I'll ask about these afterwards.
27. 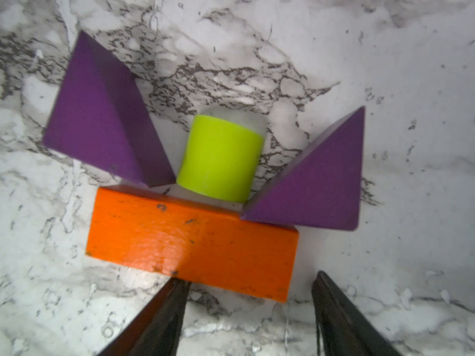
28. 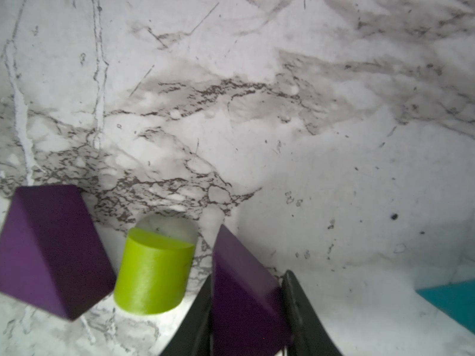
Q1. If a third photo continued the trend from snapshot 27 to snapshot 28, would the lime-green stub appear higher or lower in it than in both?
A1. lower

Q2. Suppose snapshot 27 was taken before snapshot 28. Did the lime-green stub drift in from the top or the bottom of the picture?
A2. the top

